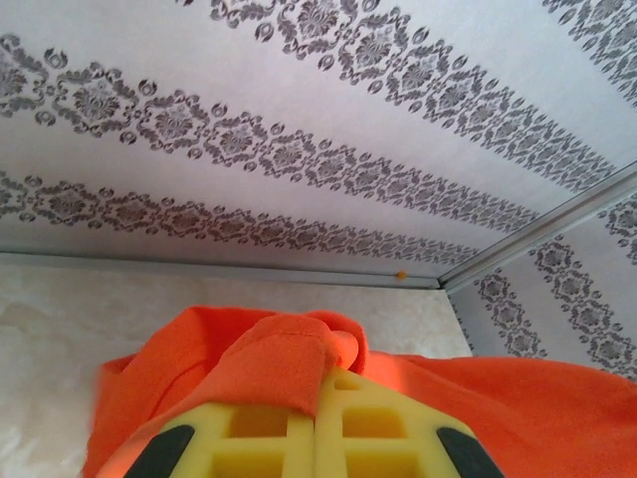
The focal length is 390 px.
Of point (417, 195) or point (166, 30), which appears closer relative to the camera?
point (166, 30)

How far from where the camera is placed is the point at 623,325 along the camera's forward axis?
0.65m

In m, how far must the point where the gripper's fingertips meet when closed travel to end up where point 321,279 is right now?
0.55

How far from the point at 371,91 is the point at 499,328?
0.64 meters

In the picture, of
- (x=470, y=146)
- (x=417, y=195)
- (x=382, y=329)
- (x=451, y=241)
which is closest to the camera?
(x=470, y=146)

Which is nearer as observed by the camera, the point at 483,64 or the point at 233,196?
the point at 483,64

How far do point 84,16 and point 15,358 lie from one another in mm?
298

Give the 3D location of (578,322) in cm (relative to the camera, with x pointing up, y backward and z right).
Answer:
(-14.3, -69.5, 47.9)

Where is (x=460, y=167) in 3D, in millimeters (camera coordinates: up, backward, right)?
(99, -518, 197)

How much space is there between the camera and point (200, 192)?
16.54 inches

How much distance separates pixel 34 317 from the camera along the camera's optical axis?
376 mm

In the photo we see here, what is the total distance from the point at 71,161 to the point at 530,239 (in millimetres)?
765

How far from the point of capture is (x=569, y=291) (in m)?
0.71

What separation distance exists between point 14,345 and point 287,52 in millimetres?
355

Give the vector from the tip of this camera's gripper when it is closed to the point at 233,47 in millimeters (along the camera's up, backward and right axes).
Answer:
(178, -194, -59)

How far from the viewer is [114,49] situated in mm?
265

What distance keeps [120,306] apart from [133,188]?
0.14m

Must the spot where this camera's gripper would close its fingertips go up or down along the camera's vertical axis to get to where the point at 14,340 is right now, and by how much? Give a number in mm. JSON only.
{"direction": "down", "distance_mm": 56}

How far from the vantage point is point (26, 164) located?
0.33m

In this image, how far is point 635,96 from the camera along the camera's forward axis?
0.48 meters

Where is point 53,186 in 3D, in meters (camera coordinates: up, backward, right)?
(0.051, -0.355, -0.237)

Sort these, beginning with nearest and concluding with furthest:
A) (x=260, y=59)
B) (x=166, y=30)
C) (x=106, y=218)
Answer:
(x=166, y=30) → (x=260, y=59) → (x=106, y=218)

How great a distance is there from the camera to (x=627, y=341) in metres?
0.64

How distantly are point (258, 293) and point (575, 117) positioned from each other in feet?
1.54

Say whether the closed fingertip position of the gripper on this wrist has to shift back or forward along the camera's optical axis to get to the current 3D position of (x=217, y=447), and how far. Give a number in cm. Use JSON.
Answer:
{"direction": "back", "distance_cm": 3.5}

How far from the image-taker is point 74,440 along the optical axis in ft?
1.13

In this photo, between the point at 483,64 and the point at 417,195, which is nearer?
the point at 483,64
